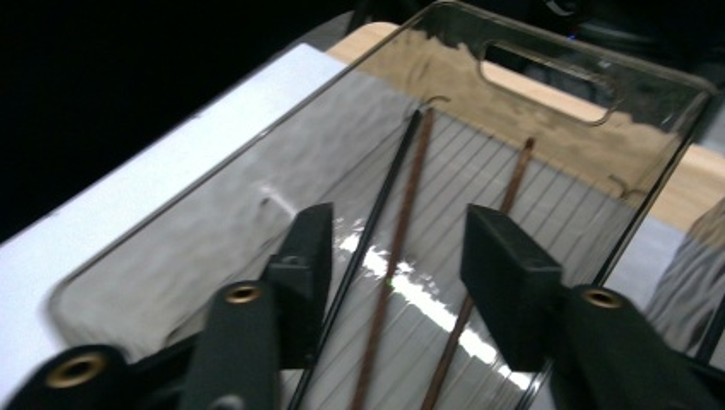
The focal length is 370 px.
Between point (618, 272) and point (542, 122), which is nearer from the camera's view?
point (618, 272)

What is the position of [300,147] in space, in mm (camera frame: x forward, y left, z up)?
(208, 35, 32)

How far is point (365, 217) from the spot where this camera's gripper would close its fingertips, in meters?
0.121

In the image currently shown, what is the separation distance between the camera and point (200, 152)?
0.284m

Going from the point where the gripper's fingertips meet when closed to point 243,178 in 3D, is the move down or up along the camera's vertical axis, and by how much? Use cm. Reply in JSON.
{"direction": "up", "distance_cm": 2.0}

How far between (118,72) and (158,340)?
255 millimetres

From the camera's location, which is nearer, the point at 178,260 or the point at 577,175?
the point at 178,260

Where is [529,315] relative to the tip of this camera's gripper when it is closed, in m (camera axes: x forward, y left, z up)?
(-0.042, -0.023, -0.014)

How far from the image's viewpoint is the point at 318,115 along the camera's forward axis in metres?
0.206

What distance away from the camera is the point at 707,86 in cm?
16.7

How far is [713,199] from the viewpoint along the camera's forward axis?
216 mm

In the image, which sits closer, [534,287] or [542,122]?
[534,287]

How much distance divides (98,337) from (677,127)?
28.3cm

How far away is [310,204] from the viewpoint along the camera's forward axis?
24.1 cm

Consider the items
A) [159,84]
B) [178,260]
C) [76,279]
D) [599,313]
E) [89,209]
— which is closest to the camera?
[599,313]

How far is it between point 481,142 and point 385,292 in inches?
5.00

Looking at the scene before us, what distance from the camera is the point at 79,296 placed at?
149 mm

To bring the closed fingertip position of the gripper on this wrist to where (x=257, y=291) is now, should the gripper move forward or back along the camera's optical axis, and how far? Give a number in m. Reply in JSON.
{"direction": "back", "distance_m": 0.043}

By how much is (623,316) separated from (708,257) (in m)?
0.135

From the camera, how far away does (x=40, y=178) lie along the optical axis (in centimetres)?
30.7

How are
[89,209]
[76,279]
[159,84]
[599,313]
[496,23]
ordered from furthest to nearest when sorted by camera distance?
[159,84]
[89,209]
[496,23]
[76,279]
[599,313]

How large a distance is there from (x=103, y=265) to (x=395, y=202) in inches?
6.14

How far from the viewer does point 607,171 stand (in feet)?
0.736

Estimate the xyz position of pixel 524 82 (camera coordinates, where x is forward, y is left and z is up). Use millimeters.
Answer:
(274, -120, 91)

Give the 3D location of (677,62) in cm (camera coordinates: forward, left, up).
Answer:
(109.6, -93.7, 42.5)

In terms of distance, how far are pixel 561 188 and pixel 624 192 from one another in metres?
0.035

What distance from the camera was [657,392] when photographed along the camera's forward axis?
0.152ft
